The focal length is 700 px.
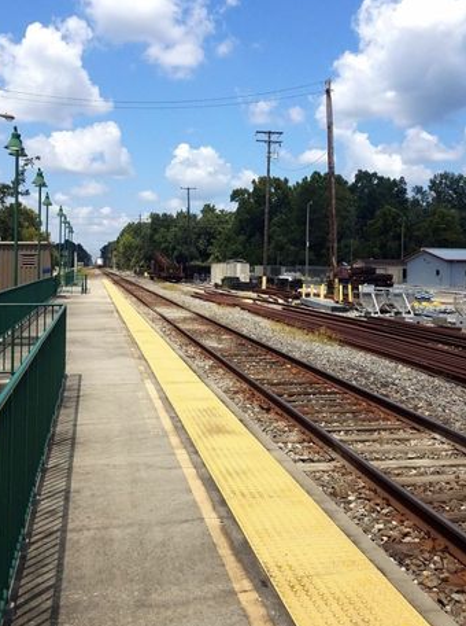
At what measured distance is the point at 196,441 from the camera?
317 inches

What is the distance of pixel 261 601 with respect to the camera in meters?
4.22

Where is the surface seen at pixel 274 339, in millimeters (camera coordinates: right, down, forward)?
(1226, 781, 20539)

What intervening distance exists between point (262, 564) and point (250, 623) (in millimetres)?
781

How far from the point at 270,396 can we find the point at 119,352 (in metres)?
6.28

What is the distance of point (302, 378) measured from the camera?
1336cm

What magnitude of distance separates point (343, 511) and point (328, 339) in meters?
14.8

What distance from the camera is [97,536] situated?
5.30 meters

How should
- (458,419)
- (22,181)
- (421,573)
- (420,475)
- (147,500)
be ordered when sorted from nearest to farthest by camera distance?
1. (421,573)
2. (147,500)
3. (420,475)
4. (458,419)
5. (22,181)

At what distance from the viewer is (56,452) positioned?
25.2 ft

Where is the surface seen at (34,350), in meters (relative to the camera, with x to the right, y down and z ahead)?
(-1.83, 0.35, 6.54)

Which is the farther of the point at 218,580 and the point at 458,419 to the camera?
the point at 458,419

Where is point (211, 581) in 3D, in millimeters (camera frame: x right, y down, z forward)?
(-133, 1687, 4501)

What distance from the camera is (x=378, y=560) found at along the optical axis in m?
4.87

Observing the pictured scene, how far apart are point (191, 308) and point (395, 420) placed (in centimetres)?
2449

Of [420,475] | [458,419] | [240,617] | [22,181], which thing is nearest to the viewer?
[240,617]

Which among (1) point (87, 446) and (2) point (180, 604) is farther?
(1) point (87, 446)

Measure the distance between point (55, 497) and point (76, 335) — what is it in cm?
1379

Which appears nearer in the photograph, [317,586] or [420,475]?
[317,586]

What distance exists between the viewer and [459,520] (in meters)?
5.90

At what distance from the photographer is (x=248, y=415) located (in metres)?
9.92

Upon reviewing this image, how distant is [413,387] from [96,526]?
26.9ft

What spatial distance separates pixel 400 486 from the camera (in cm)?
650
